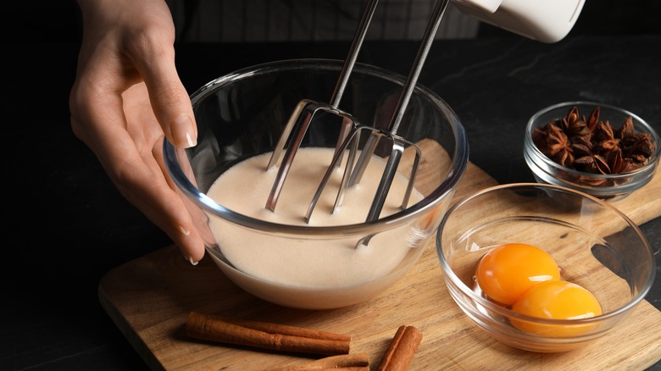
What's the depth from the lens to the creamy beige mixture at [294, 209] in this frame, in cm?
It's 66.2 centimeters away.
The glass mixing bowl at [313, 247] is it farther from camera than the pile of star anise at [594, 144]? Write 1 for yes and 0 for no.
0
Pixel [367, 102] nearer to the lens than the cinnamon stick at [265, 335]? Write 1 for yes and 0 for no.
0
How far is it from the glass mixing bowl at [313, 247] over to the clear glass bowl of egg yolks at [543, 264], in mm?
137 millimeters
